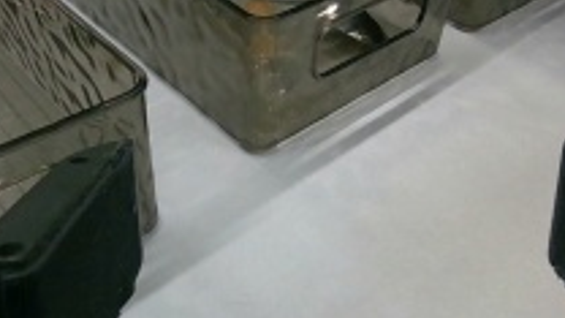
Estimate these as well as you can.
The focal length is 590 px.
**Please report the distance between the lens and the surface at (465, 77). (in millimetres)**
around 344 mm

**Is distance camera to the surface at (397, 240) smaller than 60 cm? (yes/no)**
yes

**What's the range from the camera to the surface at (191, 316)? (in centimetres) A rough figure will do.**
around 23 cm

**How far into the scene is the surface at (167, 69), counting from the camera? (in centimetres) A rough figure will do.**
around 31 cm

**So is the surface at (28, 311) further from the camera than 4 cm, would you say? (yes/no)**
yes

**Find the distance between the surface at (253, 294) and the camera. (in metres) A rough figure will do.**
around 0.23 m

